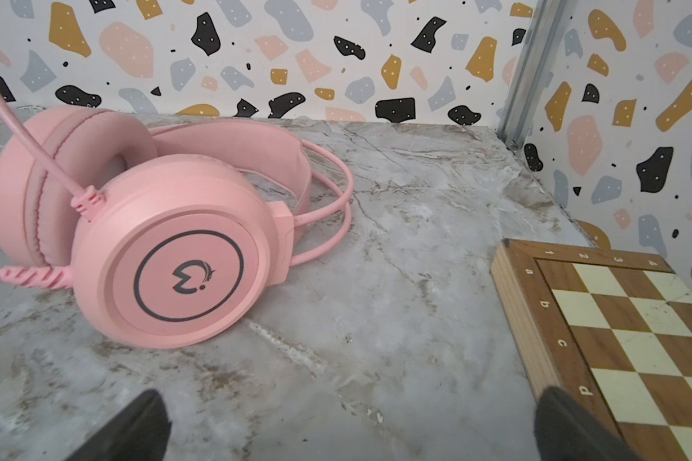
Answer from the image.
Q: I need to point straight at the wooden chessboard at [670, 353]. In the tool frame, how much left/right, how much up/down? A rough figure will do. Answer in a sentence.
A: In the gripper's frame, pointing the fingers straight at the wooden chessboard at [670, 353] calls for a shift of 18 cm to the right and 8 cm down.
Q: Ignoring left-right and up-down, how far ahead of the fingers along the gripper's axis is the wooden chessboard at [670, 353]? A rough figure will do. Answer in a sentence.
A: The remaining forward travel before the fingers are even with the wooden chessboard at [670, 353] is 9 cm.
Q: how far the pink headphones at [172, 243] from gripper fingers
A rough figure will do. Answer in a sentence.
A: From the fingertips, the distance to the pink headphones at [172, 243] comes to 12 cm.
